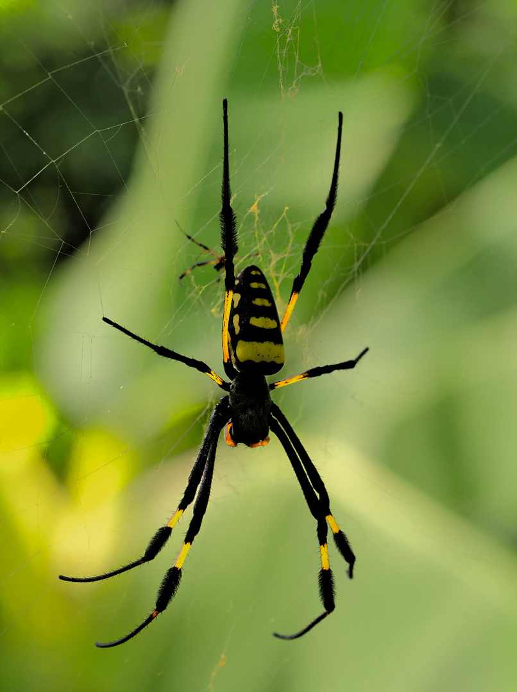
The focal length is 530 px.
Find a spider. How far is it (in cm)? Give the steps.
Position in the image: (247, 406)
Edges: (276, 634), (342, 115)
Span in pixels = √((342 - 276)² + (634 - 115)²) = 523 px
True span ≈ 10.0 cm
Distance from the camera = focal length × true span / span in pixels = 530 × 10.0 / 523 = 10.1 cm
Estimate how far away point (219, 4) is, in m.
0.111
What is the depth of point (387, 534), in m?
0.117
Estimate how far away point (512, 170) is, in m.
0.136
